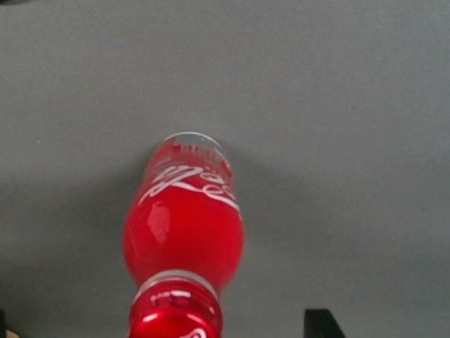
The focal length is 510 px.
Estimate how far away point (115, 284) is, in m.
0.337
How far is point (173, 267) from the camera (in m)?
0.181
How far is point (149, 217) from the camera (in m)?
0.204
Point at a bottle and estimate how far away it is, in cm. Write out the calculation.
Pixel: (182, 243)
Edges: (125, 259), (238, 259)
Size in the image = 238 - 125 = 113 px
Physical size ≈ 4.5 cm
Depth = focal length · physical size / size in the image = 510 · 4.5 / 113 = 20.3 cm
